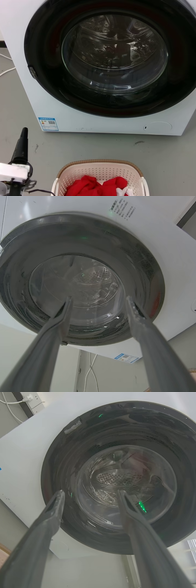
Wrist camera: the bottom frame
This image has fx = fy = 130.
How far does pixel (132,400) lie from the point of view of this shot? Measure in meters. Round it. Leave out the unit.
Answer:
0.29
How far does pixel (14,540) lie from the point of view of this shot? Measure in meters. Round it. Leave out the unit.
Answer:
0.54
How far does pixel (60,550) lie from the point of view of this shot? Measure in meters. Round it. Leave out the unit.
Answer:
0.66
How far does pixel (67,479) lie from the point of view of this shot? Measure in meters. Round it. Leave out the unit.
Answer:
0.40
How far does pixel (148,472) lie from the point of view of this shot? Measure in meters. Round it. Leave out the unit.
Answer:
0.41
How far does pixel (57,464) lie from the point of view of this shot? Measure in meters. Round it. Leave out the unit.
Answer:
0.37
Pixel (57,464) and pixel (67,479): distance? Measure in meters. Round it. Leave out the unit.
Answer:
0.06
